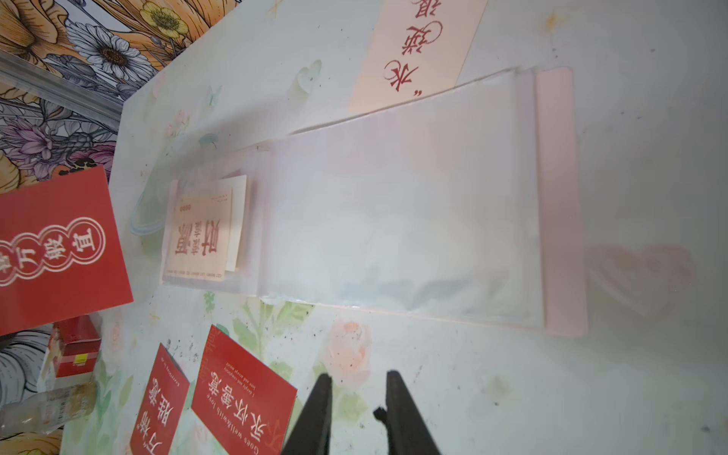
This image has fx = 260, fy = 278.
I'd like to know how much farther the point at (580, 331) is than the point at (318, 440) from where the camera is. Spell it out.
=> seven centimetres
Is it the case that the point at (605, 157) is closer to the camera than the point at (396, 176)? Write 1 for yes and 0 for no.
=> 1
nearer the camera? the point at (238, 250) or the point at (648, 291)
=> the point at (648, 291)
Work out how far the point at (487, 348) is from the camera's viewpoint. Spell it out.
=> fifteen centimetres
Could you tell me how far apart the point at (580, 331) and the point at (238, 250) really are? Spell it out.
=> twenty-eight centimetres
